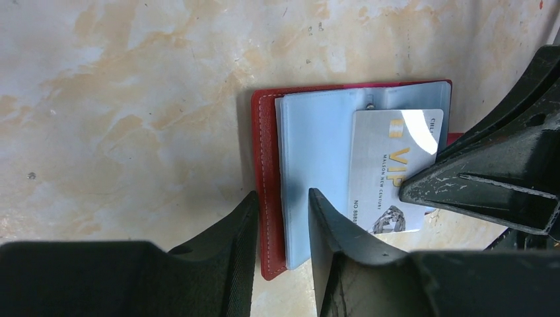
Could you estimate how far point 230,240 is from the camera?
8.2 cm

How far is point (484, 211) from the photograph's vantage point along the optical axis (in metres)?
0.17

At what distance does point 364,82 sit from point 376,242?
0.386ft

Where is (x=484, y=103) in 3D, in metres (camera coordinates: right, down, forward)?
(0.172, -0.047, 0.243)

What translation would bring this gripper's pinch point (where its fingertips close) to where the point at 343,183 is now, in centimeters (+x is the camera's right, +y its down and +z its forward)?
(3.5, -0.4, 2.2)

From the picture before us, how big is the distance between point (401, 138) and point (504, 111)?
0.06 m

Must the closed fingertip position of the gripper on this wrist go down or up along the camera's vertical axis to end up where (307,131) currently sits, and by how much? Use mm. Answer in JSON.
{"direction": "up", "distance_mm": 33}

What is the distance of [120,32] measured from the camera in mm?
108

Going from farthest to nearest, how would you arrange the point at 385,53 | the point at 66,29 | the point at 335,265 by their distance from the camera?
1. the point at 385,53
2. the point at 66,29
3. the point at 335,265

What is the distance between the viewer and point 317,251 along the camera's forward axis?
10.3 cm

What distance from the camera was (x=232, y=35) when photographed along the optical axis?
129 mm

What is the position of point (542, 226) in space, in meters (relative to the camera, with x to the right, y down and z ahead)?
(0.146, 0.039, 0.160)

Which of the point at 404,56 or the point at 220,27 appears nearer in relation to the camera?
the point at 220,27

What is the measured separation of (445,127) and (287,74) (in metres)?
0.13

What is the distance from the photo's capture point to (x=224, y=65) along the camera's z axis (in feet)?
0.43

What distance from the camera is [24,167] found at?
103 mm

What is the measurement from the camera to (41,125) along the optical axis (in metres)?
0.10

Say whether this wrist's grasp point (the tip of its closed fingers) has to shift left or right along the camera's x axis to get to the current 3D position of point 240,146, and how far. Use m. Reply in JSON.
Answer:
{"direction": "left", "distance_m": 0.022}

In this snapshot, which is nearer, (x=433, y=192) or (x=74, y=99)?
(x=74, y=99)

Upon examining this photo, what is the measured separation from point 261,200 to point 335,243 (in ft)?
0.24

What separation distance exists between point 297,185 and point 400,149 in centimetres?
7.1

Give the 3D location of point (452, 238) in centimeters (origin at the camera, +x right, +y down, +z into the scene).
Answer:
(15.9, 7.6, 26.9)

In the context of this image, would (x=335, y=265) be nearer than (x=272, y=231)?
Yes

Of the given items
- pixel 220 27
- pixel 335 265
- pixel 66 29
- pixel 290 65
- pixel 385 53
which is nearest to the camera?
pixel 335 265

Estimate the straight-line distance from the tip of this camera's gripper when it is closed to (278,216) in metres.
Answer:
0.01

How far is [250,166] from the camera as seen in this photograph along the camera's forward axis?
0.485 feet

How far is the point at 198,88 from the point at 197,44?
0.02 m
